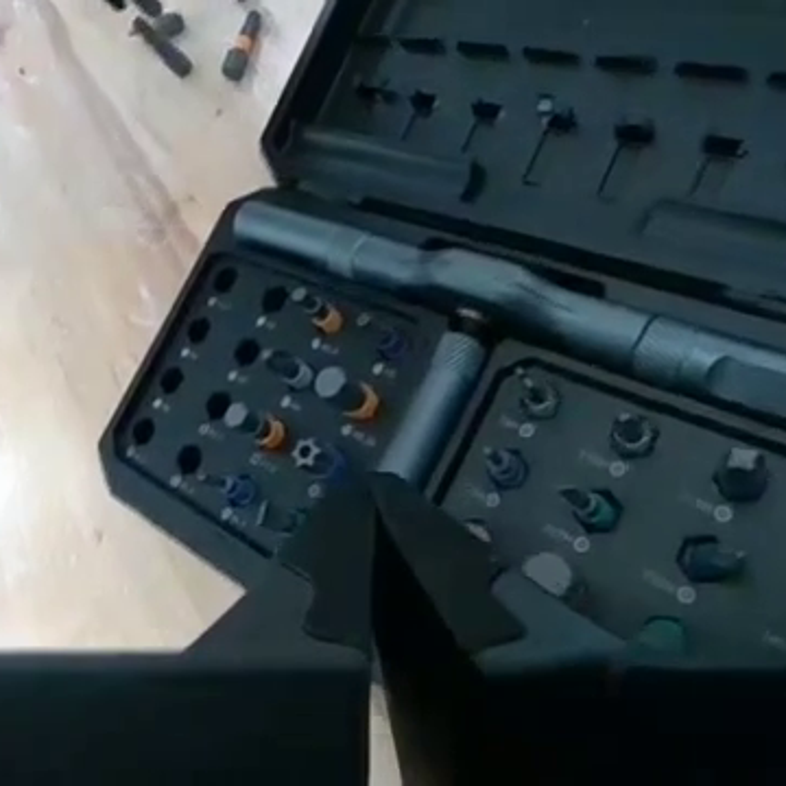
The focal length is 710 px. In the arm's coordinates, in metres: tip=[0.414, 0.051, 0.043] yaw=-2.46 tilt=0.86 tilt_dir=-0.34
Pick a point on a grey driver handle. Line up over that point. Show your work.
Grey driver handle: pixel (553, 328)
Where the gripper would land: (477, 551)
Error right in the picture ≈ 0.024 m
Error up in the picture ≈ 0.038 m
Picture right, in the arm's axes = (cos(yaw), sin(yaw)) = (cos(-2.46), sin(-2.46)) = (-0.777, -0.630)
Picture up, in the arm's axes = (-sin(yaw), cos(yaw)) = (0.630, -0.777)
Move = error right * picture right + error up * picture up = 0.024 * (-0.777, -0.630) + 0.038 * (0.630, -0.777) = (0.005, -0.045) m
New position = tip + move = (0.414, 0.051) + (0.005, -0.045) = (0.419, 0.006) m
Distance to move = sqrt(0.005^2 + (-0.045)^2) = 0.045 m
Already lined up (within 0.02 m)? 0.045 >= 0.02, so no
